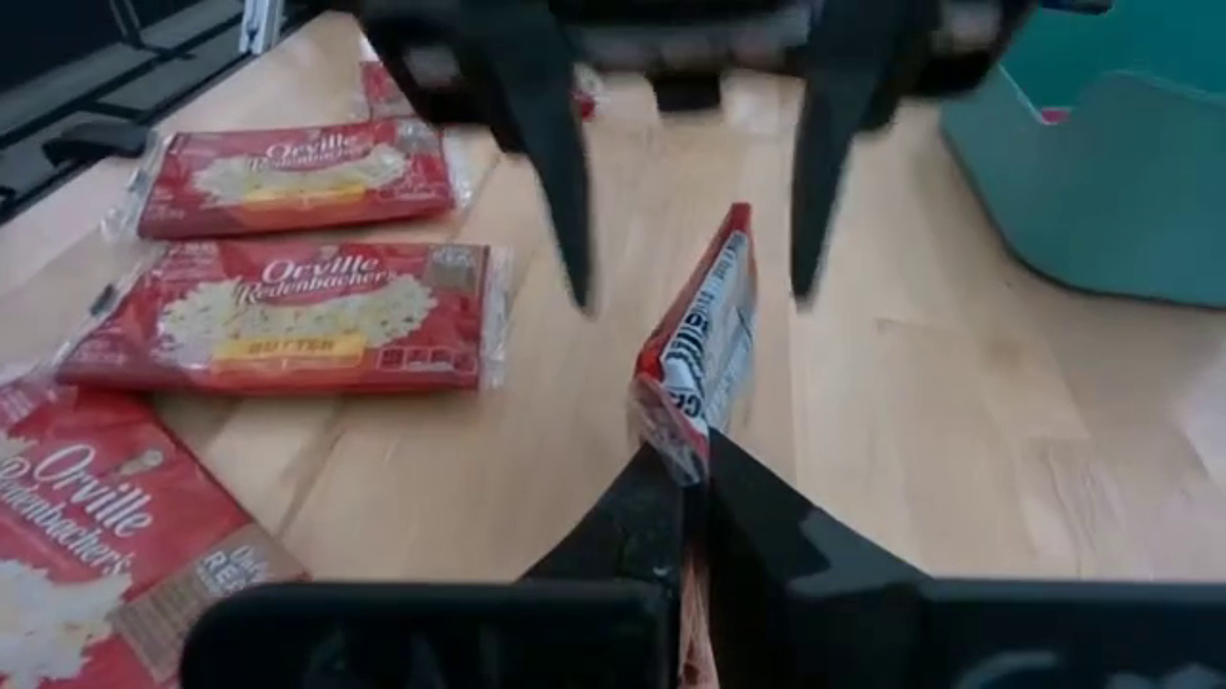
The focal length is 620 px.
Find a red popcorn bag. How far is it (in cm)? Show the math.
Position in the image: (244, 316)
Edges: (92, 317), (504, 317)
Size in pixels = 504 - 92 = 412 px
Physical size ~ 17.6 cm
Depth = focal length * physical size / size in pixels = 620 * 17.6 / 412 = 26.5 cm
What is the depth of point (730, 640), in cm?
7.5
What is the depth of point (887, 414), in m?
0.284
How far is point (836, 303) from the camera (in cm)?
33.6
